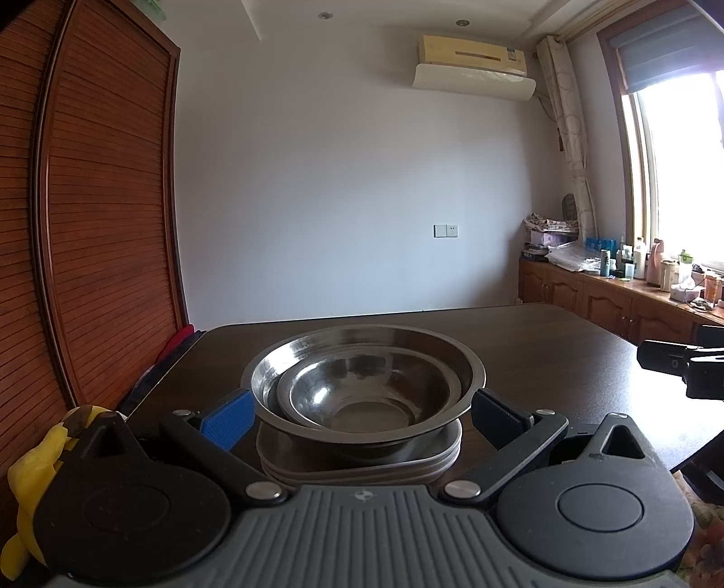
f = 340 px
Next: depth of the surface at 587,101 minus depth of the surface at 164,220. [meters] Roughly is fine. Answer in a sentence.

The surface at 587,101 sits deeper in the scene than the surface at 164,220, by 0.4 metres.

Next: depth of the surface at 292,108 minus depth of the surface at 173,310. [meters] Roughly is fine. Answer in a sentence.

The surface at 292,108 sits deeper in the scene than the surface at 173,310, by 0.7 metres.

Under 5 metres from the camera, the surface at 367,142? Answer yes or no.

Yes

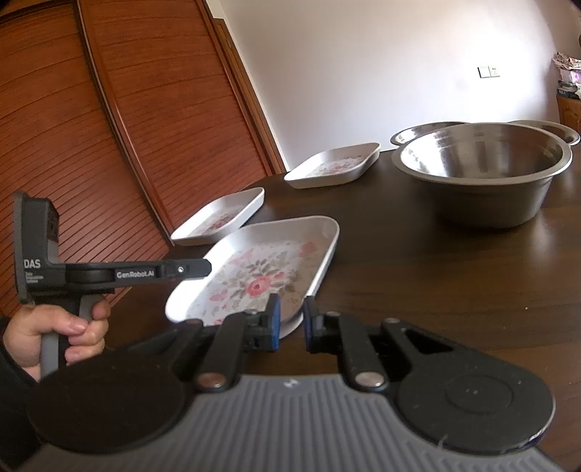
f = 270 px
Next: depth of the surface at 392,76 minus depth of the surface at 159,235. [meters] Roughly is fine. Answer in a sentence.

The surface at 392,76 sits deeper in the scene than the surface at 159,235, by 0.7 metres.

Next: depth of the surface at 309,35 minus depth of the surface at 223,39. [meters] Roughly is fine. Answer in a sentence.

The surface at 309,35 sits deeper in the scene than the surface at 223,39, by 0.6 metres.

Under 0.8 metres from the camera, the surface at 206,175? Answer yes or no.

No

